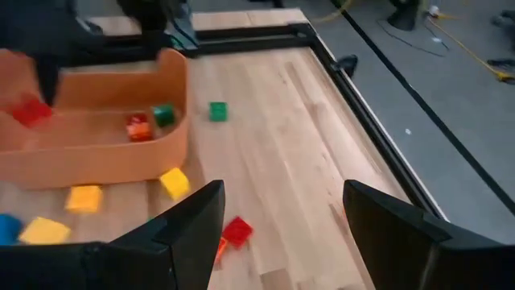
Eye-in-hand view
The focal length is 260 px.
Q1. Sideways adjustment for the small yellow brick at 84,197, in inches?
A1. Left: 10.0 in.

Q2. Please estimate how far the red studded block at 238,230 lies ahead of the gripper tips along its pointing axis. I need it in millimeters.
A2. Approximately 195 mm.

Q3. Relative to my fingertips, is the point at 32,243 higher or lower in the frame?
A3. Lower.

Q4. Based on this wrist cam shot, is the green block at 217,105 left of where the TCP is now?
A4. Yes.

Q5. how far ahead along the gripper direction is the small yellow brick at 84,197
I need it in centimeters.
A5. Approximately 20.9 cm.

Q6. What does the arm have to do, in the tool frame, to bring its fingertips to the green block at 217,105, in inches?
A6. Left: 3.7 in / down: 1.8 in / forward: 14.8 in.

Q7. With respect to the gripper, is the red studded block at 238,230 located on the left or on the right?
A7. Left.

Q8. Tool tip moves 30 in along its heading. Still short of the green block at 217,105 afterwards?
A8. No.

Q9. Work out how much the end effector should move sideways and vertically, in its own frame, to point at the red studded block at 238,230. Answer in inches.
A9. Left: 1.7 in / down: 7.0 in.

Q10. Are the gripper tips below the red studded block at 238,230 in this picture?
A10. No.

